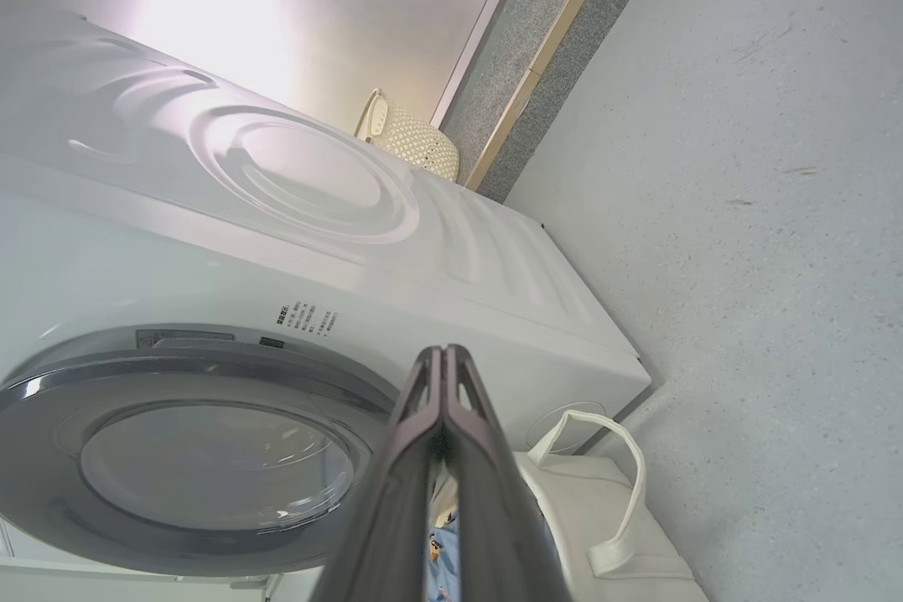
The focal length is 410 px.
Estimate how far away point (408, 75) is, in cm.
115.6
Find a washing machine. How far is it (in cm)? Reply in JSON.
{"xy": [195, 269], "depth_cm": 32.4}
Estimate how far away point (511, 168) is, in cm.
102.7
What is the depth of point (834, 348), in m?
0.397
